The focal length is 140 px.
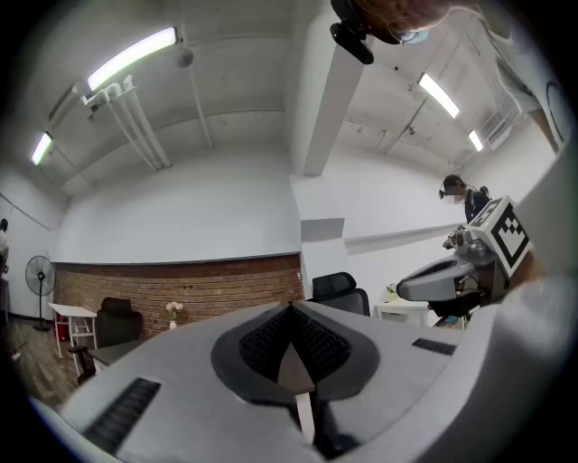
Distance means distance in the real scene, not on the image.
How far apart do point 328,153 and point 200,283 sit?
1736mm

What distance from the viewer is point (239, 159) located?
5.555ft

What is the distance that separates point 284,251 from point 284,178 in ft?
3.030

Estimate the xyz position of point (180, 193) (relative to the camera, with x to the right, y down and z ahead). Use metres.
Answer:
(-1.325, -0.449, 1.365)

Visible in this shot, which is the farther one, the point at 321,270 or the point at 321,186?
the point at 321,186

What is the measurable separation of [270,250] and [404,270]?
65.32 inches

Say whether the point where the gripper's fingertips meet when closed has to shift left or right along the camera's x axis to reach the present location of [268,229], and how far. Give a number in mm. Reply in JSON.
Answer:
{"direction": "left", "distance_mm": 207}

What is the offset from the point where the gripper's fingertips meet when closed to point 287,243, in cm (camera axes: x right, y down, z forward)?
(-2.4, 6.6, 114.8)

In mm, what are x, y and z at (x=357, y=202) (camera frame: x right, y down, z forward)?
(827, -352, 1543)

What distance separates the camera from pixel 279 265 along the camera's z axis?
1297 millimetres

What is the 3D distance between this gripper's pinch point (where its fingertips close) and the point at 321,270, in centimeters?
107.7

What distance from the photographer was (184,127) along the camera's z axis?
139.7 cm

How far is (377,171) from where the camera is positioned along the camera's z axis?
191.9 cm

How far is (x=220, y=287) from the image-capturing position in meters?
1.143

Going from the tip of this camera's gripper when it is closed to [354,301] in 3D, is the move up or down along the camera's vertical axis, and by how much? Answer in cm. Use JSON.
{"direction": "down", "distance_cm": 47.9}

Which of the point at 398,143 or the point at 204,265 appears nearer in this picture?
the point at 204,265

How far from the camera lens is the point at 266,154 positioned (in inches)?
70.53

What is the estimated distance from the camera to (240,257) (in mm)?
1157

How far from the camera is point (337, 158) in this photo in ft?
6.236

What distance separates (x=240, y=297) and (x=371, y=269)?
54.87 inches

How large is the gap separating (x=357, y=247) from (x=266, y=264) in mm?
1014

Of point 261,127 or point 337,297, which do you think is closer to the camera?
point 337,297

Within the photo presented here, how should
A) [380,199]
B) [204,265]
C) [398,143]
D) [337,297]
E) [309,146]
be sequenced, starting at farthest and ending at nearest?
[398,143], [380,199], [204,265], [309,146], [337,297]

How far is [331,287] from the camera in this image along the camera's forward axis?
36.93 inches

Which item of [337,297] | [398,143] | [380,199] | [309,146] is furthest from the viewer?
[398,143]

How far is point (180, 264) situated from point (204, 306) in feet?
1.654

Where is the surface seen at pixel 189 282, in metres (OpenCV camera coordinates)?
(-0.980, 0.507, 1.111)
